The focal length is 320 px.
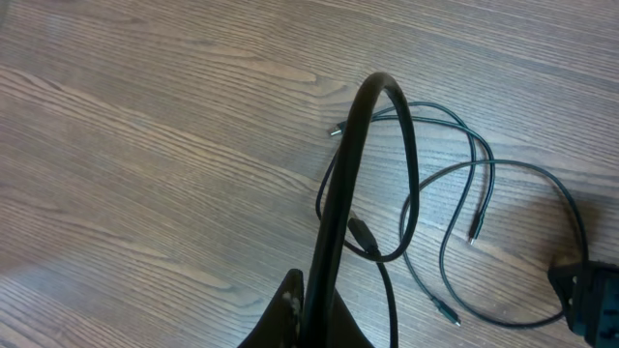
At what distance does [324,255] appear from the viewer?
0.07 metres

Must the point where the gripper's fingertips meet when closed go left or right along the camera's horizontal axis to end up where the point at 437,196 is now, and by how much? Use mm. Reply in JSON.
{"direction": "right", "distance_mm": 149}

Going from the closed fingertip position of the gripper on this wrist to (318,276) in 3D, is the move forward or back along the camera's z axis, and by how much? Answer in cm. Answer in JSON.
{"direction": "back", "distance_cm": 2.6}

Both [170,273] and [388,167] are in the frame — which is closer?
[388,167]

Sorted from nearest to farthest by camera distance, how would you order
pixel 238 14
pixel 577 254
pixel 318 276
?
pixel 318 276 → pixel 577 254 → pixel 238 14

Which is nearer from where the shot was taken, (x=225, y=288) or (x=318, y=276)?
(x=318, y=276)

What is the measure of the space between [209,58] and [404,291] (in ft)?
1.24

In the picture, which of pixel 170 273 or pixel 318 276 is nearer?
pixel 318 276

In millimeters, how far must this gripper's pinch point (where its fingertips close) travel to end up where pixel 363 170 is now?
291

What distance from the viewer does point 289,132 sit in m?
0.39

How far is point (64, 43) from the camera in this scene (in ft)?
1.43

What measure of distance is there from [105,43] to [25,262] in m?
0.33

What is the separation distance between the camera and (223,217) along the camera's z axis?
398 millimetres

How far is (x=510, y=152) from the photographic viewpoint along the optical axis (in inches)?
13.98

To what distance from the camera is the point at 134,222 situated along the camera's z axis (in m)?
0.41

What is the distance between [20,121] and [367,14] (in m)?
0.50

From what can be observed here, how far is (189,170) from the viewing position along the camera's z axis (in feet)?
1.33

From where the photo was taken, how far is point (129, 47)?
1.385 ft

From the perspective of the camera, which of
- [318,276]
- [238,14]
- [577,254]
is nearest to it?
[318,276]

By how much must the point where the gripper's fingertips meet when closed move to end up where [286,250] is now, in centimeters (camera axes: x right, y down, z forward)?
(-2.8, 6.0, 29.1)

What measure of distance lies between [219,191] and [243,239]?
6.7 centimetres

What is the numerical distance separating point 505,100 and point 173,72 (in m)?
0.41

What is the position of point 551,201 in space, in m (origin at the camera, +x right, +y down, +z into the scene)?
(0.270, 0.030, 0.348)

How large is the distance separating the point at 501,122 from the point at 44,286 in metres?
0.63

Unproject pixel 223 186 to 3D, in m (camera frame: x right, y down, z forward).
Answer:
(-0.110, 0.014, 0.399)

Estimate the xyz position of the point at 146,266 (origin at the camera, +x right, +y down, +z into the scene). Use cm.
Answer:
(-21.6, 12.1, 41.1)

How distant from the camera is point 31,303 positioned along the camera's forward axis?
43.3cm
